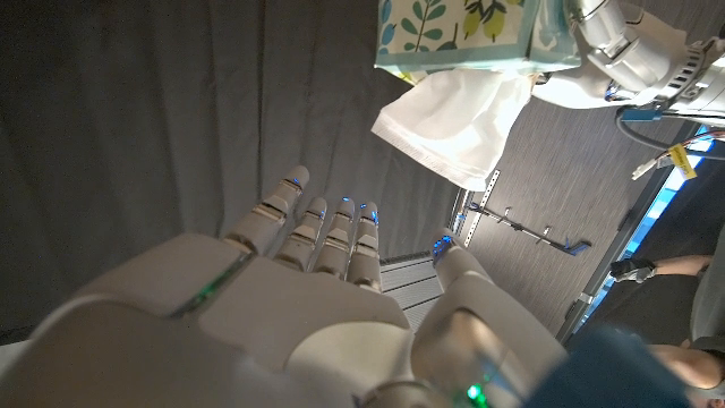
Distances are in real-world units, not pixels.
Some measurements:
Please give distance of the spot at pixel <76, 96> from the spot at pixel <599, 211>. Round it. Approximately 217cm.
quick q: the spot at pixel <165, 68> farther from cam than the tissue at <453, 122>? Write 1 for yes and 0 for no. 1
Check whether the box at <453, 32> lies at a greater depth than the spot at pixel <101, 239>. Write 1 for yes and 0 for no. 0
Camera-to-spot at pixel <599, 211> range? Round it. Approximately 152cm.
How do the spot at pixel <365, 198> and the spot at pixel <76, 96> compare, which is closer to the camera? The spot at pixel <76, 96>.
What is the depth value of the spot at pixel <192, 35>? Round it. Approximately 46cm.
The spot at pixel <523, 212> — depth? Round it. Approximately 180cm.
